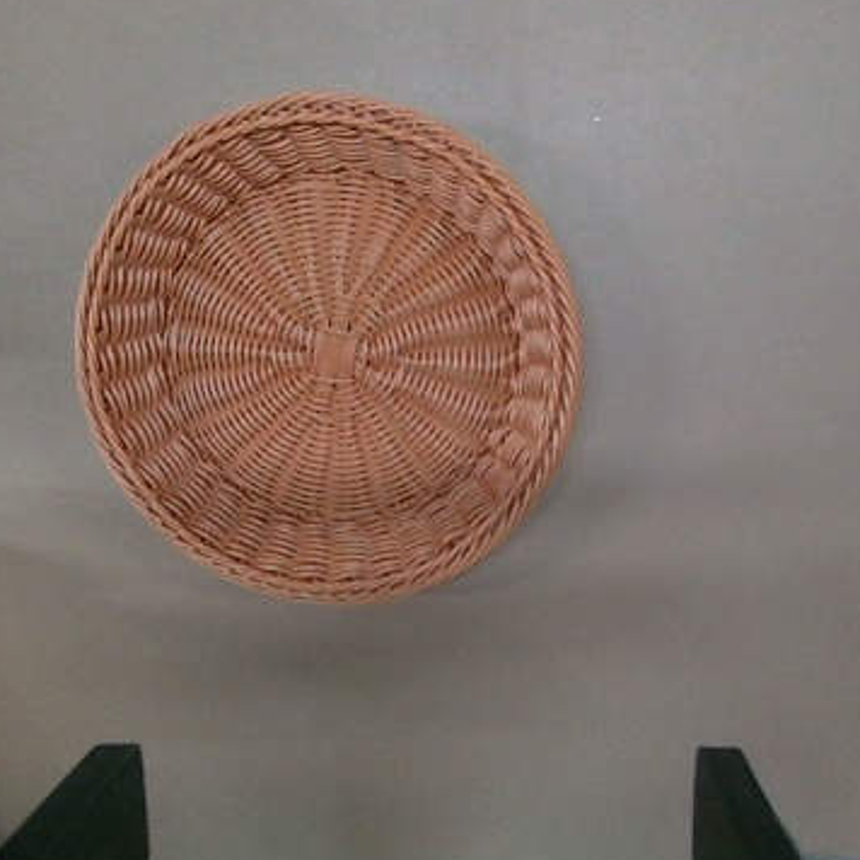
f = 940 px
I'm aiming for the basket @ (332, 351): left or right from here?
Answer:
left
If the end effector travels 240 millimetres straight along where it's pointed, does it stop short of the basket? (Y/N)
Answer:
Y
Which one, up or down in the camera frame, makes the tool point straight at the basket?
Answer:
up
